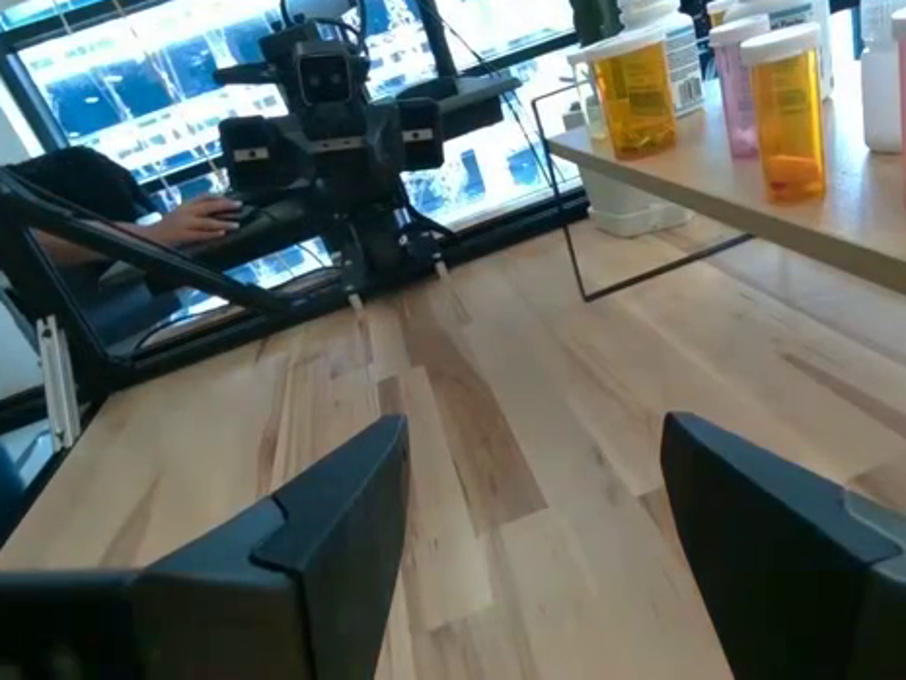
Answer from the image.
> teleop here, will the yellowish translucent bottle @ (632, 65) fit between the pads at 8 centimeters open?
yes
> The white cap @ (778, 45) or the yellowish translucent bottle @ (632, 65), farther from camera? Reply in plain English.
The yellowish translucent bottle, it's more distant.
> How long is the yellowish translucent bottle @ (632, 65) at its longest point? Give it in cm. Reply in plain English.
I'd say 6.6 centimeters.
